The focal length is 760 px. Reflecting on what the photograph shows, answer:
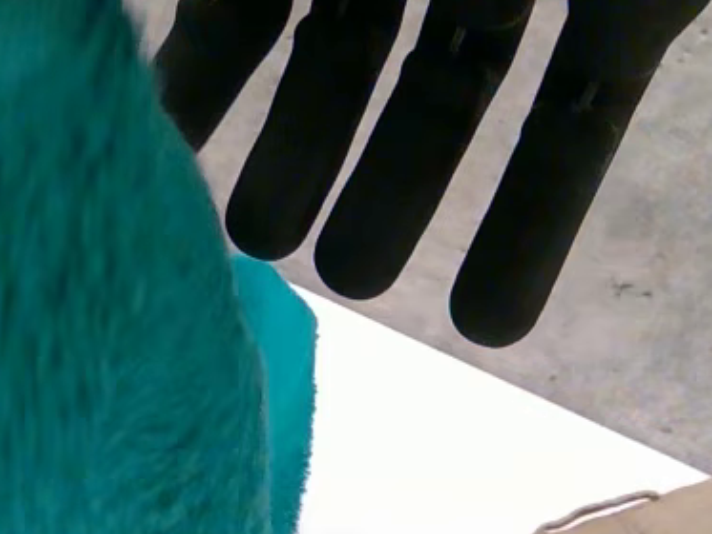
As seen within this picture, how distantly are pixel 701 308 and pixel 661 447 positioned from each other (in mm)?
116

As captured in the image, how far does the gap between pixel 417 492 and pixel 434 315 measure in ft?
0.848

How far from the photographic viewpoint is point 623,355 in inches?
24.25

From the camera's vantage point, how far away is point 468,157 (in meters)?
0.608

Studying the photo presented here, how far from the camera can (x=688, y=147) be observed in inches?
22.89

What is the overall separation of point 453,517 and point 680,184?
1.103 feet

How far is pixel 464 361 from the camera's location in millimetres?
635

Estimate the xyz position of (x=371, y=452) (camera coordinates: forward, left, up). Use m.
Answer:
(0.415, -0.008, -0.103)

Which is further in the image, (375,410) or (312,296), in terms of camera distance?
(312,296)

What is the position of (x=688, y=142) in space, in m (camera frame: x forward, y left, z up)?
(0.581, -0.237, 0.089)

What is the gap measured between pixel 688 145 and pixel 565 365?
0.186 metres

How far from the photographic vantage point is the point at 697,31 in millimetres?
566

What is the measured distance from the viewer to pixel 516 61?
0.591 meters

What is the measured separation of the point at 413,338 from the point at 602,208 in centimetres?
17.6

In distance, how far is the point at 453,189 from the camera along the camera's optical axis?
0.615 m

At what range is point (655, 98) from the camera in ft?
1.899

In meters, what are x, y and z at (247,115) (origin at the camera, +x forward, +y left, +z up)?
(0.635, 0.092, 0.127)

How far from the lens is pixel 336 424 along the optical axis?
43.4 cm

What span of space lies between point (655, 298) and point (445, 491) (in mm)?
286
